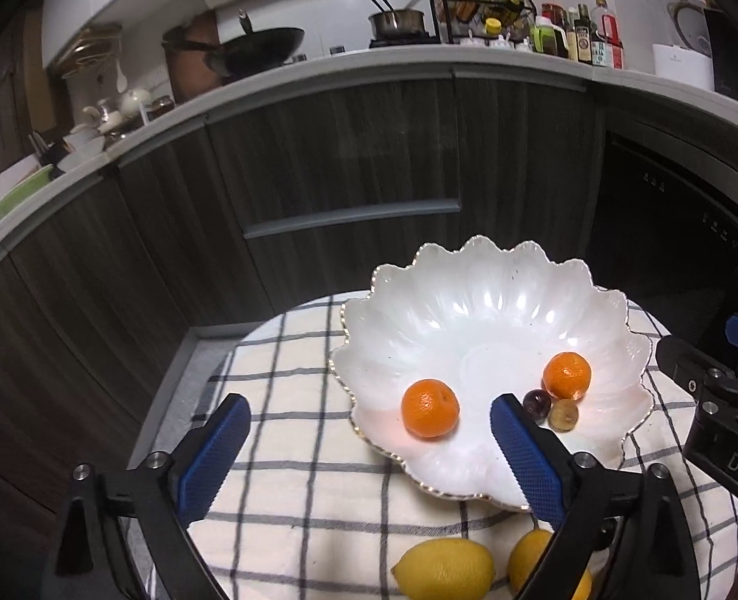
What's the additional depth of pixel x=412, y=64 compared with pixel x=425, y=473? -> 340 mm
What's the additional depth of pixel x=417, y=110 compared with pixel x=402, y=497? -> 383 mm
What's the additional depth of pixel x=533, y=205 compared with pixel x=524, y=446? -> 636 mm
How far is pixel x=482, y=413 from where the picture was taken? -> 241 mm
